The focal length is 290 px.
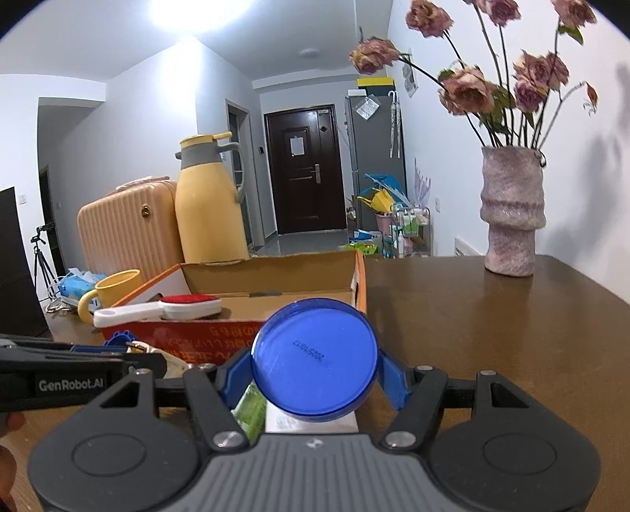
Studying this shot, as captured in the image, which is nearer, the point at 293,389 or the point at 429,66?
the point at 293,389

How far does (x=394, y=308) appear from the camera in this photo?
1.332 ft

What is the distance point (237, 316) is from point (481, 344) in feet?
1.102

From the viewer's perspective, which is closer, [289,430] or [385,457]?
[385,457]

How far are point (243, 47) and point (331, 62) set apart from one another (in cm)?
137.3

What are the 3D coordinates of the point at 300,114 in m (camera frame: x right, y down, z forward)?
(-0.241, -2.702, 4.088)

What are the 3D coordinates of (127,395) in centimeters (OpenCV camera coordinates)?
(-5.8, 3.4, 7.2)

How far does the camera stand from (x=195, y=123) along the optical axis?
2.378 metres

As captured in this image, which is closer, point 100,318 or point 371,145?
point 100,318

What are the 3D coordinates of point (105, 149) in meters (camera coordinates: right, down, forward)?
(-2.505, -1.609, 2.545)

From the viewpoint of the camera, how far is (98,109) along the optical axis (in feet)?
7.779

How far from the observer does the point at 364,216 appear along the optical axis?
2.983 meters

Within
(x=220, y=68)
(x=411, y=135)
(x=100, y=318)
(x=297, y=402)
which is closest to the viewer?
(x=297, y=402)

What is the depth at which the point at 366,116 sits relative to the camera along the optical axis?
259.1 cm

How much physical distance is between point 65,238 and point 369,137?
13.992ft

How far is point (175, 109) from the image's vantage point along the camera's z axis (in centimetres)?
233.0

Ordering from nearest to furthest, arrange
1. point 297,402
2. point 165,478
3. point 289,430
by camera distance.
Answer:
point 165,478 → point 297,402 → point 289,430

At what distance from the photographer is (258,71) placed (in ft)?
11.312

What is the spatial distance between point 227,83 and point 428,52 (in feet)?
9.086

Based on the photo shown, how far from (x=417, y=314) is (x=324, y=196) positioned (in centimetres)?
435.3

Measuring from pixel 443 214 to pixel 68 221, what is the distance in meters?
4.470

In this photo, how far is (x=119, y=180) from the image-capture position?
2663 mm

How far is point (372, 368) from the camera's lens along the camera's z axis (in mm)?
123
